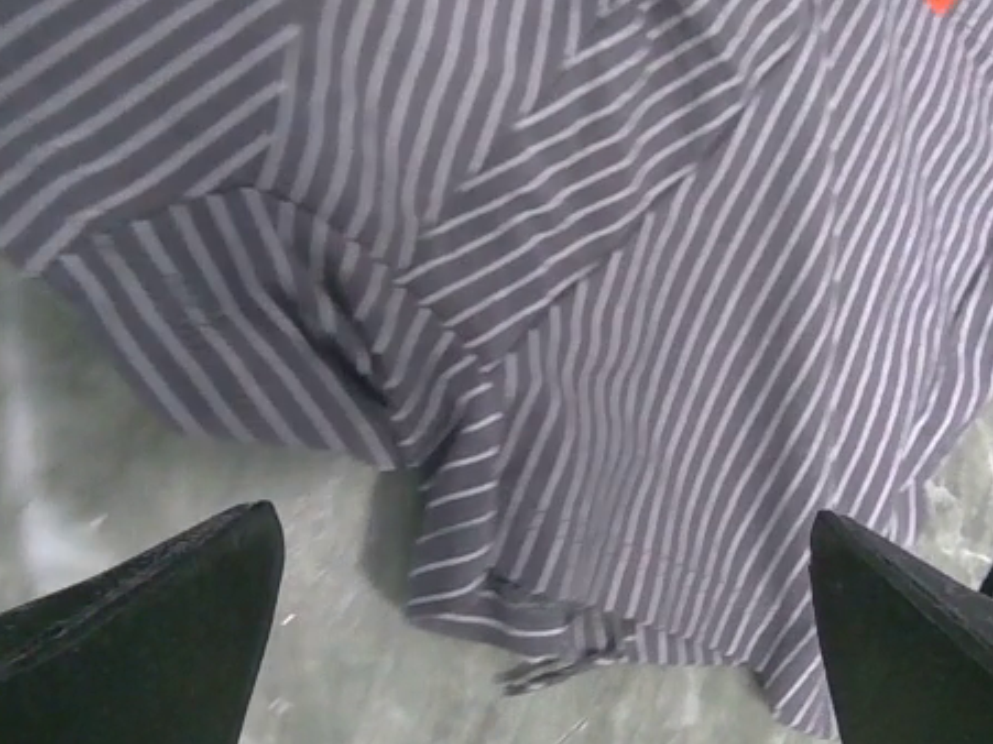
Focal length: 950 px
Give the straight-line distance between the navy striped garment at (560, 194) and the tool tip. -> 101 mm in a straight line.
